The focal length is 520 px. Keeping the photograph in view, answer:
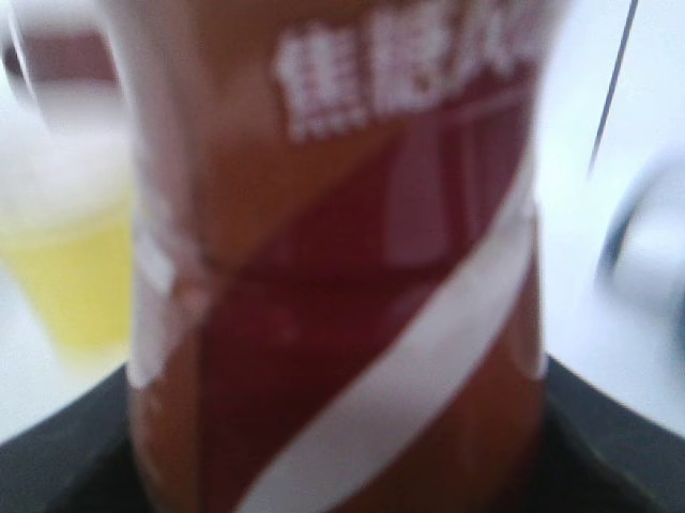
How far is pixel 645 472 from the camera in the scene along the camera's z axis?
0.199ft

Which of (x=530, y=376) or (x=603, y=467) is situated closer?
(x=603, y=467)

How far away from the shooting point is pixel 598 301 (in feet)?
0.710

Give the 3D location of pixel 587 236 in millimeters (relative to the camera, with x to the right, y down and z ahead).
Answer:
(117, 0, 255)

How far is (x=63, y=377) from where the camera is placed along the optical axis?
20.0 centimetres

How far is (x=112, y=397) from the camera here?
0.270ft

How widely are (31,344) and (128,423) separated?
0.560 feet

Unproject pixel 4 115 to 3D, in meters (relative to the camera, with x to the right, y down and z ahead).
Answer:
(-0.268, -0.096, 0.417)

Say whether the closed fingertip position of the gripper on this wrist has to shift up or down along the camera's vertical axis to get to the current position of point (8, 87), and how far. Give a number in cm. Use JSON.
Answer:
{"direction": "up", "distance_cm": 15.7}

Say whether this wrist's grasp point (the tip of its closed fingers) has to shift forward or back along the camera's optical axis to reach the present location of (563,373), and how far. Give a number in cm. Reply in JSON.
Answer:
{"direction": "back", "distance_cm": 3.2}

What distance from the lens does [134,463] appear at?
0.073 meters

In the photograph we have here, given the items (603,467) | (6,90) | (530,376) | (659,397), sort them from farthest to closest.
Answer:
(6,90)
(659,397)
(530,376)
(603,467)

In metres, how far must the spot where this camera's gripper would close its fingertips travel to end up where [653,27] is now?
0.320

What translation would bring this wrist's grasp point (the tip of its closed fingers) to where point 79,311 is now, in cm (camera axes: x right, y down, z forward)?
(-10.6, 0.5, 9.3)

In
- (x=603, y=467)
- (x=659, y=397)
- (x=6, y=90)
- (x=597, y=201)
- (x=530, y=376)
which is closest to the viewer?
(x=603, y=467)

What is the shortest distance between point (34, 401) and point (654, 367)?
0.223m

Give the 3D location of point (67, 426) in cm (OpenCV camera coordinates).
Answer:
(-3.9, 2.7, 7.5)

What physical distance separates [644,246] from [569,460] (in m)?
0.208

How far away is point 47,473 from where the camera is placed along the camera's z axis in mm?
62

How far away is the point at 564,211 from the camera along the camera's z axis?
27.7 centimetres

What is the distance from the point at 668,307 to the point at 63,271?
23.8cm

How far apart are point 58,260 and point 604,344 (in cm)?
20.9

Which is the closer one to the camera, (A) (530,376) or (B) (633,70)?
(A) (530,376)

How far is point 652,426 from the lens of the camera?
0.073 metres

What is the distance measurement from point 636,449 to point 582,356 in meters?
0.139

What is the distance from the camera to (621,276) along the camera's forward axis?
0.747ft

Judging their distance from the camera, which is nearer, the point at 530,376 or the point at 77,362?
the point at 530,376
